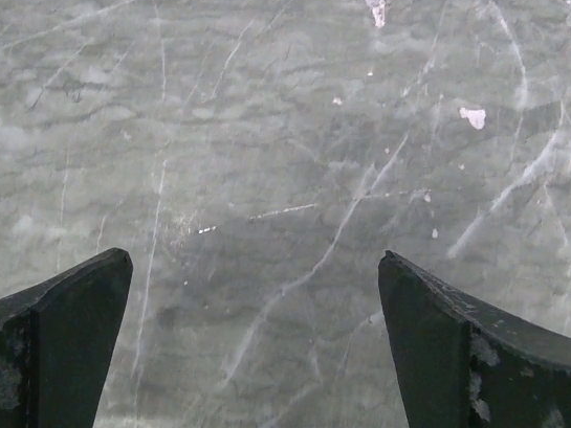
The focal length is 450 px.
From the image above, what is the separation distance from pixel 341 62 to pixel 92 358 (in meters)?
0.170

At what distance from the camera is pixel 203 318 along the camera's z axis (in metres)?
0.177

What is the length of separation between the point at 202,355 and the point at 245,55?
14.0cm

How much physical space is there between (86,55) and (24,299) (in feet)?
0.529

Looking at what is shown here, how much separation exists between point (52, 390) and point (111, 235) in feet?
0.320

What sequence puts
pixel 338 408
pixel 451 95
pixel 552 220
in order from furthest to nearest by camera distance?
pixel 451 95 → pixel 552 220 → pixel 338 408

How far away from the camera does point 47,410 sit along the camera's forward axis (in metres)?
0.094

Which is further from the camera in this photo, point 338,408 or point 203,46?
point 203,46

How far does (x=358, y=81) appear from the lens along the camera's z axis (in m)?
0.216

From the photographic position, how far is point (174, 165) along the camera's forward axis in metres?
0.199

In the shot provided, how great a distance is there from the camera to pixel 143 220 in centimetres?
19.0

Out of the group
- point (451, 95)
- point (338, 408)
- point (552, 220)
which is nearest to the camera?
point (338, 408)

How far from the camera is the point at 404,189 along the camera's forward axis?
19.7cm

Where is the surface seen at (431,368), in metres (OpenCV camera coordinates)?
(0.033, 0.035, 0.103)

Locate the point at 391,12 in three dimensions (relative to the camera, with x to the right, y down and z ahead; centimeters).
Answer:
(5.4, -10.4, 23.1)

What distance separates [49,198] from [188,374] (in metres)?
0.096

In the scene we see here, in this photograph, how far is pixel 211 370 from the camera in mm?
170

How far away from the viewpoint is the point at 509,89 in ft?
0.709

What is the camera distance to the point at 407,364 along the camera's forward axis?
12.1cm

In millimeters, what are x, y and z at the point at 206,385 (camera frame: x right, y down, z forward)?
(-29, 64, 169)

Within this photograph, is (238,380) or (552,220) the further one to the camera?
(552,220)

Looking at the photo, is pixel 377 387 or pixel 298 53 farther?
pixel 298 53

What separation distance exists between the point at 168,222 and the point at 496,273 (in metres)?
0.136
